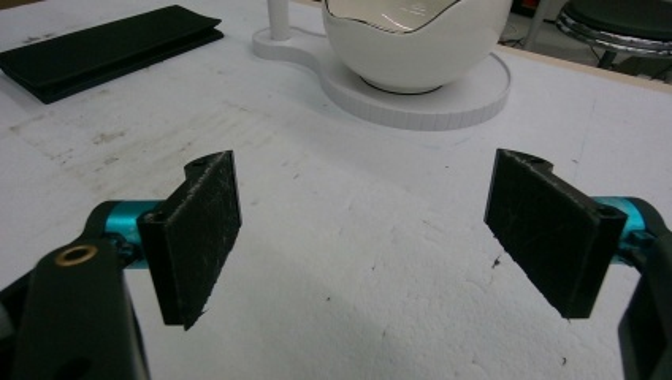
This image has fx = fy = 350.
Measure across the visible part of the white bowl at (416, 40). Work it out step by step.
True span ≈ 11.1 cm
Opposite edges: (332, 46), (492, 46)
Span in pixels = 492 - 332 = 160 px
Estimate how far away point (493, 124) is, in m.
0.263
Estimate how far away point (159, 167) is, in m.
0.226
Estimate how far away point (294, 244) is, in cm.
18.0
